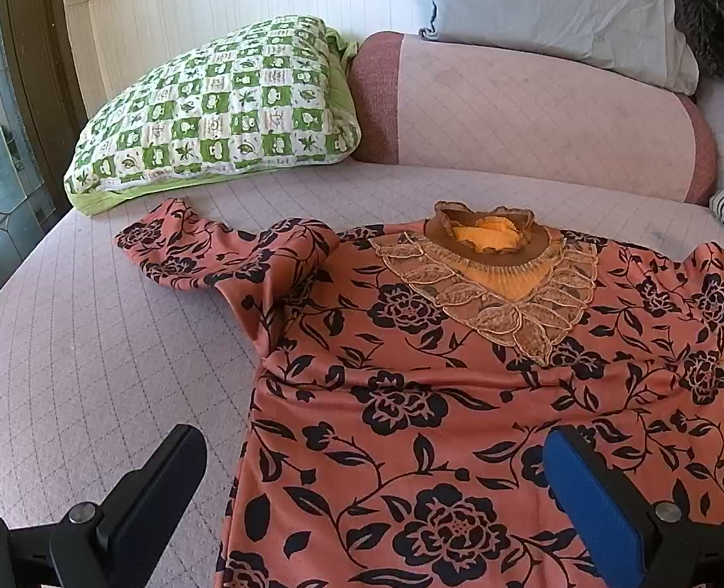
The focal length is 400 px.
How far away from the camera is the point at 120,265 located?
1.533ft

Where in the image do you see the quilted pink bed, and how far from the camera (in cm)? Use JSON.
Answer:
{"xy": [73, 360], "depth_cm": 34.2}

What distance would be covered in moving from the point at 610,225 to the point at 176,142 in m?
0.69

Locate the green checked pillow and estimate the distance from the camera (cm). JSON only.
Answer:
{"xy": [221, 109], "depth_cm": 53.6}

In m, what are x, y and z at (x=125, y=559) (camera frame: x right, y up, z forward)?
(-0.050, -0.054, 0.058)

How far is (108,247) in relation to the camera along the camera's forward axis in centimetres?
50.1

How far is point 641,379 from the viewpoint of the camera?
0.29 metres

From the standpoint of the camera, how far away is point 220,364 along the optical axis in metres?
0.34

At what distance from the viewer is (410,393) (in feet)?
0.98

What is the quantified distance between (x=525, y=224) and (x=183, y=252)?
436 mm

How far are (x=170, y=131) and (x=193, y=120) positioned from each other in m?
0.04

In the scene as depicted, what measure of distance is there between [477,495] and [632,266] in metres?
0.37

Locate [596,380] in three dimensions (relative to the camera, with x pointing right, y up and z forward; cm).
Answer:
(20.0, -7.3, 29.1)

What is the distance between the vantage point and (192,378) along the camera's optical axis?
1.076 feet

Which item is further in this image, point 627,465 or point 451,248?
point 451,248

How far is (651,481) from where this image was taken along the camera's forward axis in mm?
221

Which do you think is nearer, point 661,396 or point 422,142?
point 661,396

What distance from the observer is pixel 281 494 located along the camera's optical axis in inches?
9.46

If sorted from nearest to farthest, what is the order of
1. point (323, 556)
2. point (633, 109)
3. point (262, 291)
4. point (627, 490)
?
1. point (627, 490)
2. point (323, 556)
3. point (262, 291)
4. point (633, 109)
